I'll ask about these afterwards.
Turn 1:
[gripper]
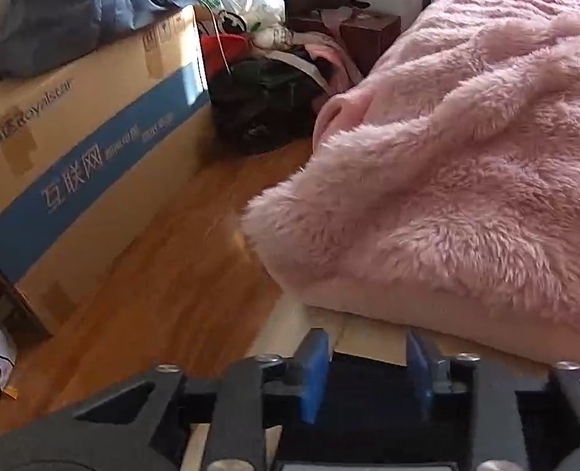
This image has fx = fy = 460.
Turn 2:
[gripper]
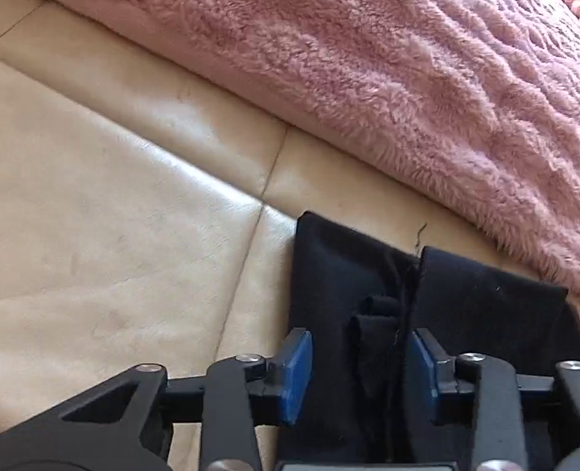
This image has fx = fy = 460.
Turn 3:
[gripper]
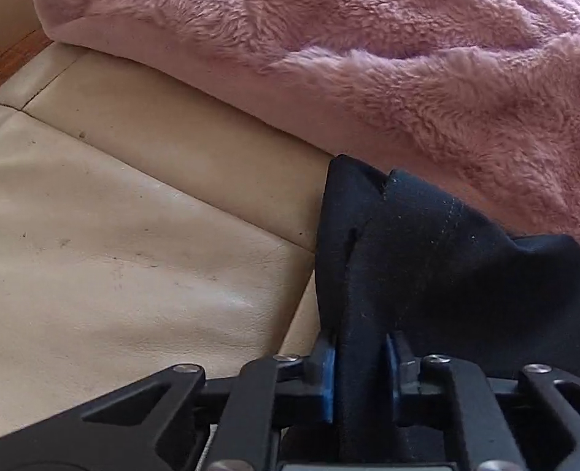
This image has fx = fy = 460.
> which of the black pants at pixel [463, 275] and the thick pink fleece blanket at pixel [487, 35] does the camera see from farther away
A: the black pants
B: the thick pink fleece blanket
B
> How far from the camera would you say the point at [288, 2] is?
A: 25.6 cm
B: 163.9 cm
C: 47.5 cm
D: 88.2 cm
A
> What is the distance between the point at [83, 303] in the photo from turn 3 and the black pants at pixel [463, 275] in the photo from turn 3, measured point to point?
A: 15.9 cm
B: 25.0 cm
A
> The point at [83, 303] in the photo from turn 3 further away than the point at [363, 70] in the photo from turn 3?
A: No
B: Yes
A
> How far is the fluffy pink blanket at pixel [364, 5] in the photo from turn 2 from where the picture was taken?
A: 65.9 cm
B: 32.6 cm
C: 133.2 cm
B
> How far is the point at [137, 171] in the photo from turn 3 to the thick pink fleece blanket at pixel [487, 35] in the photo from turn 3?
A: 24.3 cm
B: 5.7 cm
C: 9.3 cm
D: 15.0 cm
A
